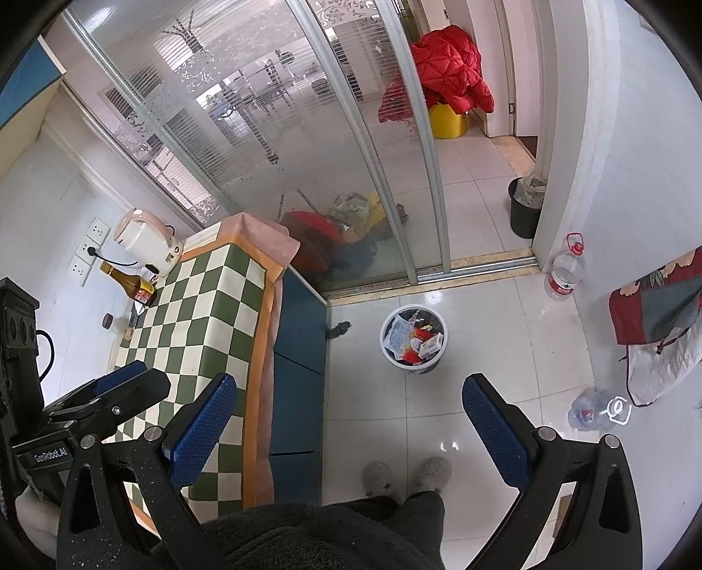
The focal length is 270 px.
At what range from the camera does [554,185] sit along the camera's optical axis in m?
0.750

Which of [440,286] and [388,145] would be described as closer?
[388,145]

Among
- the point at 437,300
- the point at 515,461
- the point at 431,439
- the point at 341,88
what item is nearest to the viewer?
the point at 515,461

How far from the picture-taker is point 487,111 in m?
1.302

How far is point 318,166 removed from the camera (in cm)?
75.0

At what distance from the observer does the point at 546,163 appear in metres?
0.937

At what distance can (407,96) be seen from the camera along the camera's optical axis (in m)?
0.554

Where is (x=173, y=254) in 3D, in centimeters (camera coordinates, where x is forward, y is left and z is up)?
(76.9, 59.7, 15.1)

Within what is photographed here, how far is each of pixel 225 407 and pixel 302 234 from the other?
1003 mm

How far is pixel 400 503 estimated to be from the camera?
34.21 inches

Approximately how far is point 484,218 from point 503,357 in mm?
792

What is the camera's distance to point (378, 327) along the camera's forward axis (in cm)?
129.0

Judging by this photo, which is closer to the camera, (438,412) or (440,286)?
(438,412)

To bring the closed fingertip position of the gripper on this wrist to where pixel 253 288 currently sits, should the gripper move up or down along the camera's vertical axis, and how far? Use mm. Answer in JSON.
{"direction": "up", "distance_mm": 66}

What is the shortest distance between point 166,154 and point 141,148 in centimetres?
10.5

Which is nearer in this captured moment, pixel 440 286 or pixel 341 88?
pixel 341 88

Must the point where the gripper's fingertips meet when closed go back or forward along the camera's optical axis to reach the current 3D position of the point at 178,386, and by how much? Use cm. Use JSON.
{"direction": "forward", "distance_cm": 41.1}

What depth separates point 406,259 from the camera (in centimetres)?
113.9

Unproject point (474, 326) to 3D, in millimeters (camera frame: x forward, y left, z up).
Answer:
(1126, -559, -123)

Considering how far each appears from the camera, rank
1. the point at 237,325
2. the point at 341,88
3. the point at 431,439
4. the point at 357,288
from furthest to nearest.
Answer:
the point at 357,288 > the point at 431,439 > the point at 237,325 > the point at 341,88

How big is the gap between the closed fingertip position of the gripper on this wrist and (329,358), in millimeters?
1205

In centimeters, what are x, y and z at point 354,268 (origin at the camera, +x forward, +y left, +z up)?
(125.5, -2.2, 13.9)

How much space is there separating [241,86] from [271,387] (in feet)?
2.749

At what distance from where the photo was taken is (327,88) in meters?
0.518

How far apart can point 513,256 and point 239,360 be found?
1302 mm

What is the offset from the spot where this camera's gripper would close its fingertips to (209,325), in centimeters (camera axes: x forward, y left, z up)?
(46.0, 33.8, -2.6)

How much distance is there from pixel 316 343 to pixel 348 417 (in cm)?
36.2
